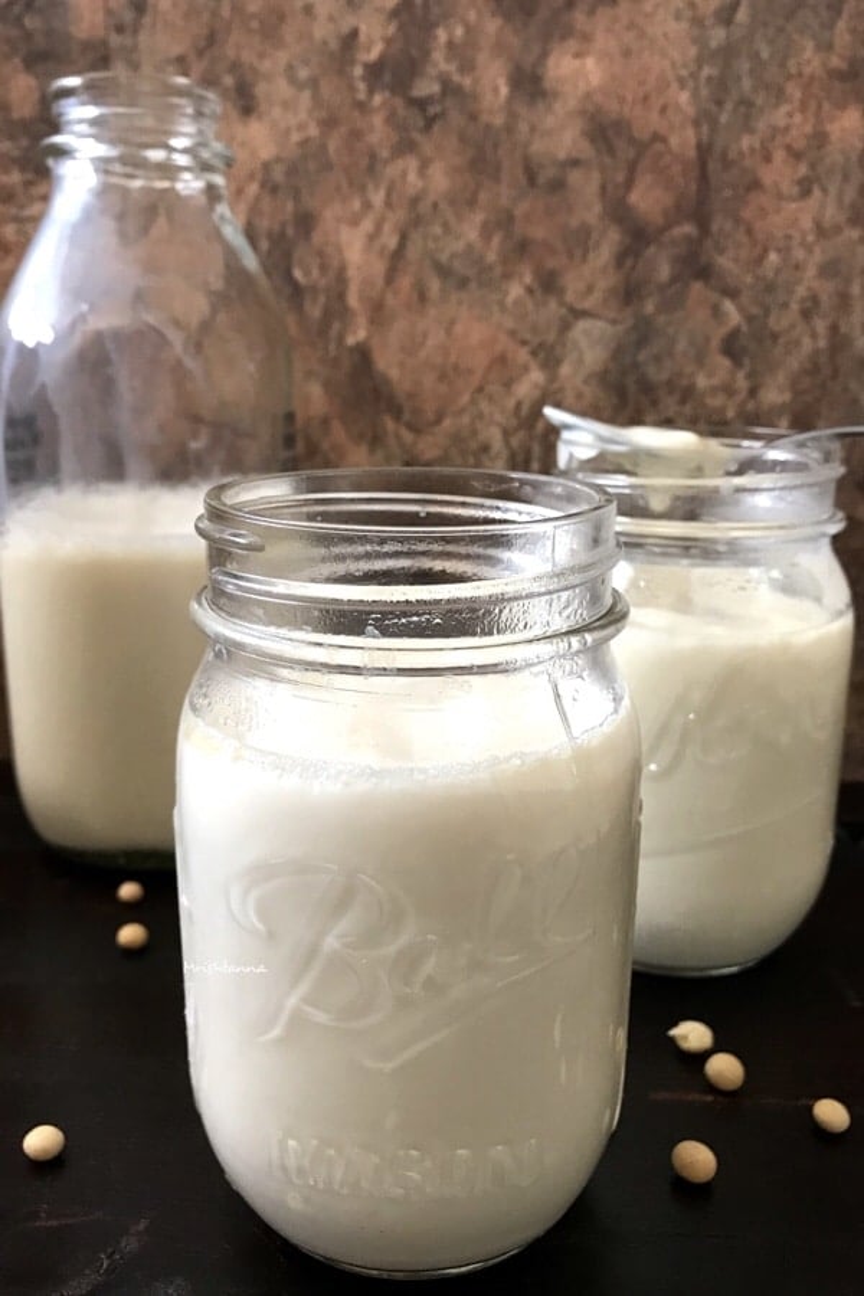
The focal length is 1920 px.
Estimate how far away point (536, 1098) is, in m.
0.337
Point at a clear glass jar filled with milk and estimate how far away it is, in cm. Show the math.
Location: (408, 856)
Endpoints: (408, 470), (408, 1270)
Apparent span = 1270 − 470 = 800 px
Real span ≈ 13.8 cm
Depth = focal length × real span ÷ apparent span = 1920 × 13.8 ÷ 800 = 33.1 cm
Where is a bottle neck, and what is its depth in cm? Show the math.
Location: (137, 130)
Endpoints: (55, 117), (229, 151)
Apparent span = √((229 − 55)² + (151 − 117)²) = 177 px
Real span ≈ 4.4 cm
Depth = focal length × real span ÷ apparent span = 1920 × 4.4 ÷ 177 = 47.7 cm
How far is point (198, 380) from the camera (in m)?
0.496
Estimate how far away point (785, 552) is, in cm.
43.6
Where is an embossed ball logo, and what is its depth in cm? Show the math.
Location: (401, 948)
Endpoints: (262, 956), (591, 930)
Apparent span = √((591 − 262)² + (956 − 930)²) = 330 px
Real span ≈ 5.6 cm
Depth = focal length × real span ÷ apparent span = 1920 × 5.6 ÷ 330 = 32.6 cm
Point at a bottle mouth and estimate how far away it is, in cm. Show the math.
Location: (406, 558)
Endpoints: (208, 558), (617, 558)
Apparent span = 617 − 208 = 409 px
Real span ≈ 7.2 cm
Depth = focal length × real span ÷ apparent span = 1920 × 7.2 ÷ 409 = 33.8 cm
